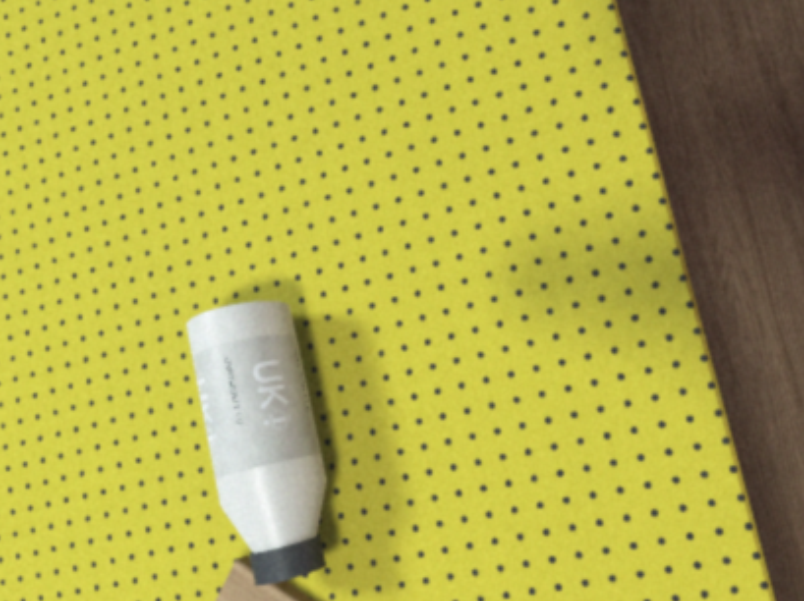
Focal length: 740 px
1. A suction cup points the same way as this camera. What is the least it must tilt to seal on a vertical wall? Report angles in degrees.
69°
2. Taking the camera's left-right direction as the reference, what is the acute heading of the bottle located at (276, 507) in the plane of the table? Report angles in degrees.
76°
